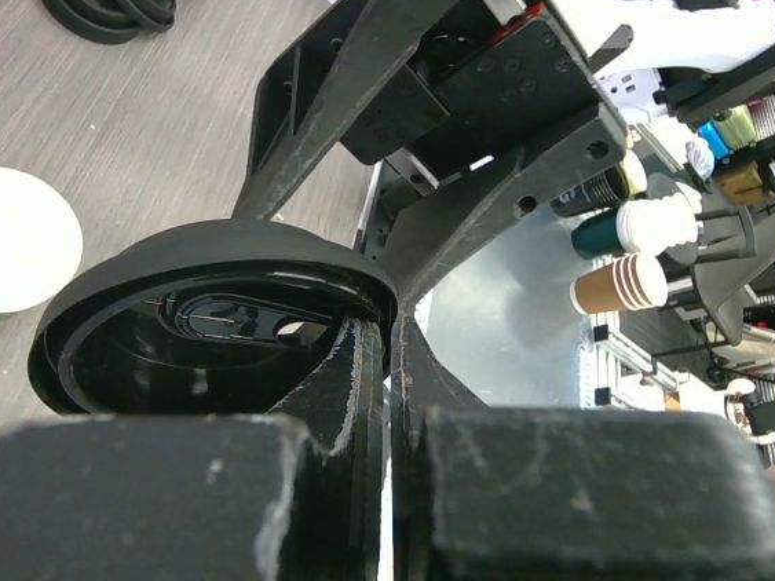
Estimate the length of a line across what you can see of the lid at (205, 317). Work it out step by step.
Physical size ≈ 8.5 cm
Opposite edges: (43, 317), (394, 317)
Apparent size = 394 - 43 = 351 px
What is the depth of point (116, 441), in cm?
3.3
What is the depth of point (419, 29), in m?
0.168
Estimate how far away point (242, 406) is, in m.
0.175
